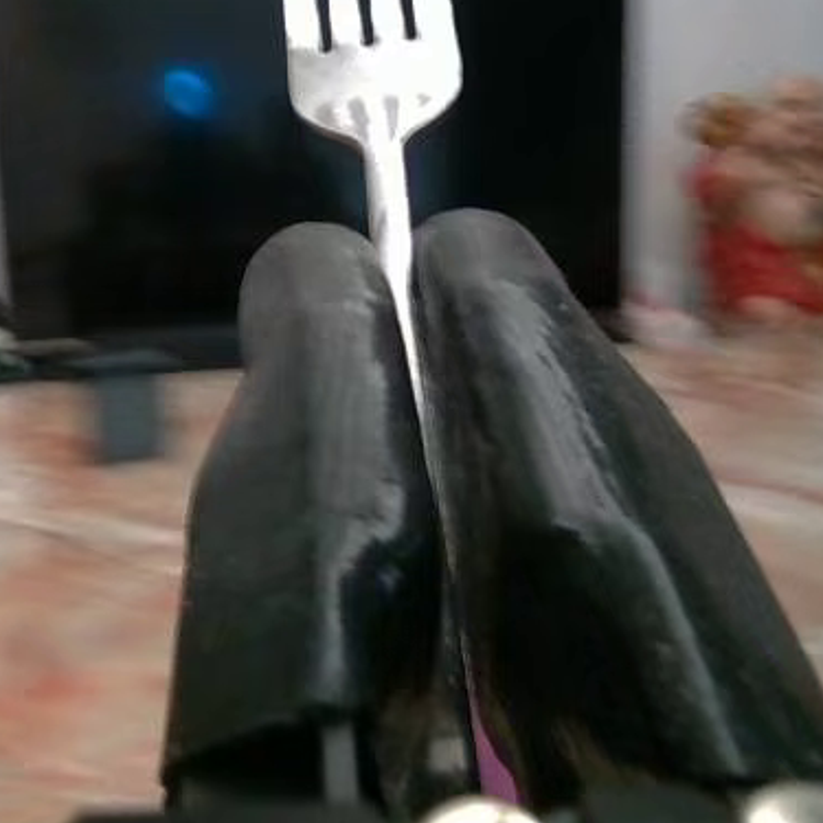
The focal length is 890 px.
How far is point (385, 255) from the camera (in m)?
0.101
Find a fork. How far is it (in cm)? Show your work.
Location: (361, 93)
Opposite edges: (306, 120), (450, 102)
Apparent size = sqrt((450 - 306)**2 + (120 - 102)**2) = 145 px
Actual size ~ 1.9 cm
Depth = focal length * actual size / apparent size = 890 * 1.9 / 145 = 11.7 cm
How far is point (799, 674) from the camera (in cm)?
6.0
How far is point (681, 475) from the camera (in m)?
0.066
